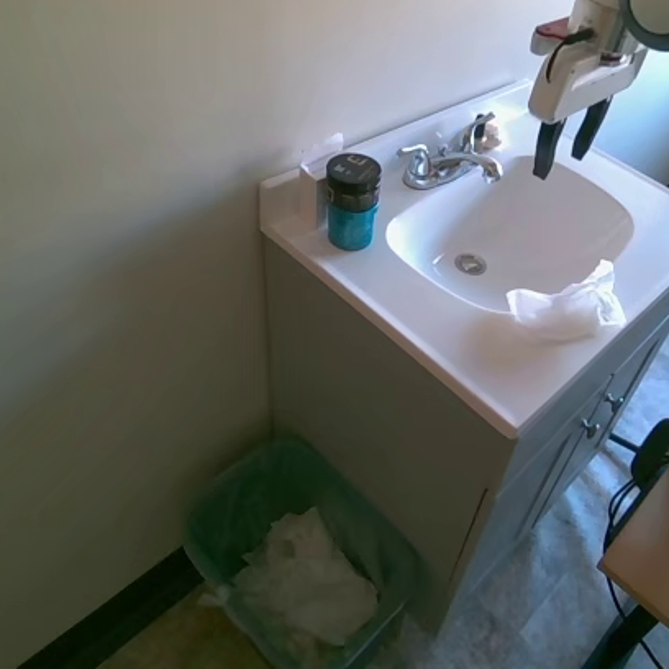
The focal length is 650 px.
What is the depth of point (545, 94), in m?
0.719
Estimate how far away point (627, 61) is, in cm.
79.8
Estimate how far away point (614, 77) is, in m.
0.791
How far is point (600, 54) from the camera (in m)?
0.732
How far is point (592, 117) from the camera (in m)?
0.848
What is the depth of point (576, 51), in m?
0.715
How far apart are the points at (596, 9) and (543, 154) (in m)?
0.180
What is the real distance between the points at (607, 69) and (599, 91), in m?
0.025
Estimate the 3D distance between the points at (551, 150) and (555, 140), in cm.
1.5
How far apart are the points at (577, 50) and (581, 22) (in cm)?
3.1
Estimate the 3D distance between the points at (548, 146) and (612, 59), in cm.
12.2
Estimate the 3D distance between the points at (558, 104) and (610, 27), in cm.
9.5
